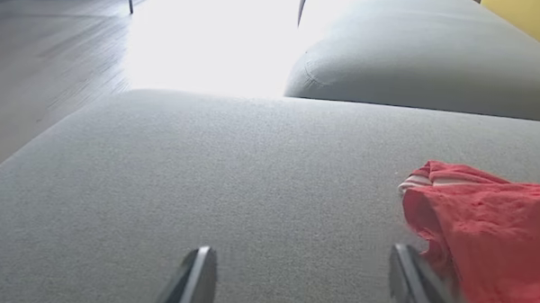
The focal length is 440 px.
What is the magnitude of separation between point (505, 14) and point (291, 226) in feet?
4.400

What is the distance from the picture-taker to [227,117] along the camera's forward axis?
0.458 meters

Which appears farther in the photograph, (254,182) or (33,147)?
(33,147)

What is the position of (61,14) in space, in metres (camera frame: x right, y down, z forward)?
(-1.016, -0.661, 2.334)

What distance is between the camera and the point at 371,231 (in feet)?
0.949

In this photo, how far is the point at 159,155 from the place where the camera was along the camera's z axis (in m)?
0.381

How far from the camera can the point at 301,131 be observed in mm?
429

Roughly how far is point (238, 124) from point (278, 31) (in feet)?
6.526

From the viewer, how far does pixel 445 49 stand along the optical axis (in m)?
0.789

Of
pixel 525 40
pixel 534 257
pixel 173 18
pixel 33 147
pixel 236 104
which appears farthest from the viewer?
pixel 173 18

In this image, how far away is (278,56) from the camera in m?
1.991

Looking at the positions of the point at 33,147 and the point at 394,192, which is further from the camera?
the point at 33,147

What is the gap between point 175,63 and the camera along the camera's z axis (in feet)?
6.003

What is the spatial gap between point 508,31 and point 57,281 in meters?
1.056

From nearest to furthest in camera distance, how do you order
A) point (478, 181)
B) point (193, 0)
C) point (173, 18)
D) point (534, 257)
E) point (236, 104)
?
point (534, 257) → point (478, 181) → point (236, 104) → point (173, 18) → point (193, 0)

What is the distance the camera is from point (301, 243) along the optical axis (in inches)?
10.97

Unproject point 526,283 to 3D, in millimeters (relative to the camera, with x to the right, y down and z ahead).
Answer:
(138, 70, 218)

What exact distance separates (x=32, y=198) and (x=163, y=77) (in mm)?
1391

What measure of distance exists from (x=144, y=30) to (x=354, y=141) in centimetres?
199.5

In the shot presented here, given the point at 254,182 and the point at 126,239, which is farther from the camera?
the point at 254,182

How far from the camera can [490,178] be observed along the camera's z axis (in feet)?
1.032

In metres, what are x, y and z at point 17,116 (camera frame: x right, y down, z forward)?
(-0.727, -0.097, 1.339)

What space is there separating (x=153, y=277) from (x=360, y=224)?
5.48 inches
